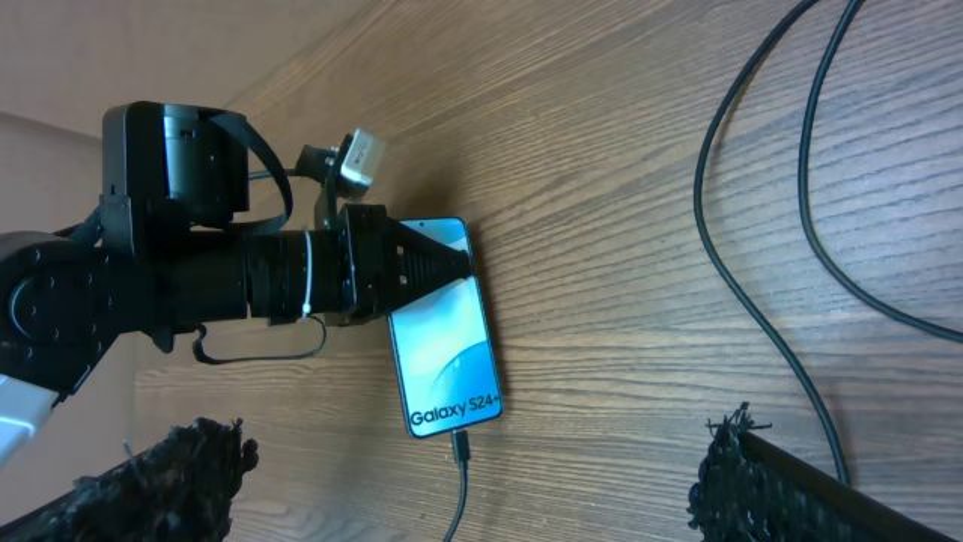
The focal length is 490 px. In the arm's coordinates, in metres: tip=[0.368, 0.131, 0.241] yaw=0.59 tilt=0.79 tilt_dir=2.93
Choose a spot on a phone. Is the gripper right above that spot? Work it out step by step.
Phone: pixel (440, 328)
Spot straight below the gripper: (716, 363)
Offset right in the picture: about -0.178 m
Offset up in the picture: about 0.019 m
Picture right, in the arm's axes = (cos(yaw), sin(yaw)) = (cos(0.59), sin(0.59)) = (0.831, 0.556)
Picture up, in the arm's axes = (-sin(yaw), cos(yaw)) = (-0.556, 0.831)
Move = offset right * picture right + offset up * picture up = -0.178 * (0.831, 0.556) + 0.019 * (-0.556, 0.831) = (-0.158, -0.083) m
Target = tip + move = (0.368, 0.131) + (-0.158, -0.083) = (0.210, 0.048) m
Distance to move = sqrt((-0.158)^2 + (-0.083)^2) = 0.178 m
Lined up (within 0.02 m)? 0.178 >= 0.02, so no
